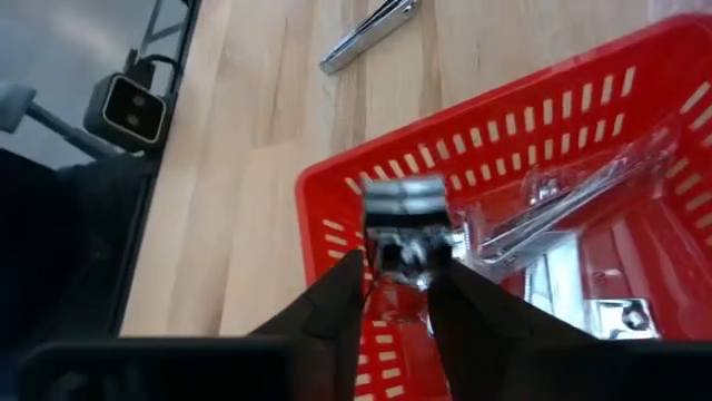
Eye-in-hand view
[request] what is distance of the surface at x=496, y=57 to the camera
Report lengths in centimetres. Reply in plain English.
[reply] I'd say 20.2 cm.
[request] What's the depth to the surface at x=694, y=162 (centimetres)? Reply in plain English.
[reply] Maybe 12.5 cm.
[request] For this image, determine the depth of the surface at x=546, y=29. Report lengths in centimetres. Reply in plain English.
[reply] It's about 19.5 cm away.
